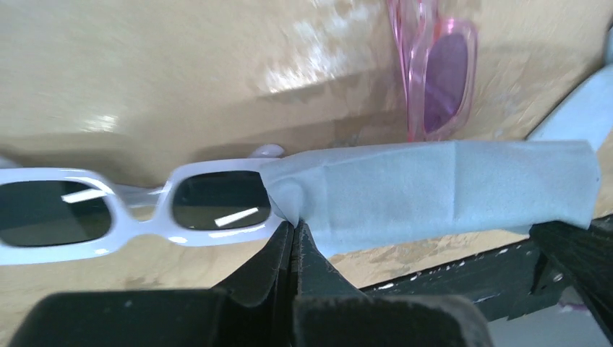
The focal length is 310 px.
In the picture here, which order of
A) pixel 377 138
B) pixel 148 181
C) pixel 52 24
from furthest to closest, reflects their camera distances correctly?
pixel 377 138
pixel 148 181
pixel 52 24

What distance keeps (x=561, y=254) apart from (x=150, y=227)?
0.593 feet

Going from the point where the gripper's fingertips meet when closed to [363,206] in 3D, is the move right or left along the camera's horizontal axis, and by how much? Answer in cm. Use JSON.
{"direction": "right", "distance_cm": 3.1}

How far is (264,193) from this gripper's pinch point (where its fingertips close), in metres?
0.03

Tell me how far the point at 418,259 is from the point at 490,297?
11.5 centimetres

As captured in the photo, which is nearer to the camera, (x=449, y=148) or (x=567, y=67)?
(x=449, y=148)

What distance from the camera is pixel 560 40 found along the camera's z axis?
0.18m

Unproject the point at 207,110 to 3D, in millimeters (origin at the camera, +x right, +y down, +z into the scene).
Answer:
(-52, -33, 155)

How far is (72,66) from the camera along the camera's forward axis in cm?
13.1

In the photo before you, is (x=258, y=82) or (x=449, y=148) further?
(x=258, y=82)

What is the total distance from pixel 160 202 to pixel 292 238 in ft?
0.24

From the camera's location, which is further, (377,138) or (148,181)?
(377,138)

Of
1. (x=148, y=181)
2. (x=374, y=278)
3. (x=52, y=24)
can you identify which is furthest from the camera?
(x=374, y=278)

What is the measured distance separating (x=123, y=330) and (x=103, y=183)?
132 millimetres

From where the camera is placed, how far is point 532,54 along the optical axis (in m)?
0.18

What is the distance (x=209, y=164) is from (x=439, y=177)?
105 mm

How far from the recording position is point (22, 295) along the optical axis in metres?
0.18

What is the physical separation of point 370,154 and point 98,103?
0.411 feet

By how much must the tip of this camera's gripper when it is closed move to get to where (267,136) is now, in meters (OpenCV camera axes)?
(-0.016, -0.046, 0.021)

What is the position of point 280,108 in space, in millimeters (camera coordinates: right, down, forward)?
(-16, -36, 163)

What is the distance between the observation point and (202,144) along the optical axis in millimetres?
164

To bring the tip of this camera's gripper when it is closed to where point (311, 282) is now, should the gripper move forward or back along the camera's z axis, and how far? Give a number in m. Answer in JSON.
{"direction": "back", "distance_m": 0.070}

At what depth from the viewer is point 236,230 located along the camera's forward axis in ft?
0.54

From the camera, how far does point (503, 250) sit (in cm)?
28.2

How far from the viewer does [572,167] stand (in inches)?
4.85

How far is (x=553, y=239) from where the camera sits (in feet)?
0.41

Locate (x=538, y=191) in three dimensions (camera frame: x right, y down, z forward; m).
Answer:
(0.092, 0.006, 0.124)
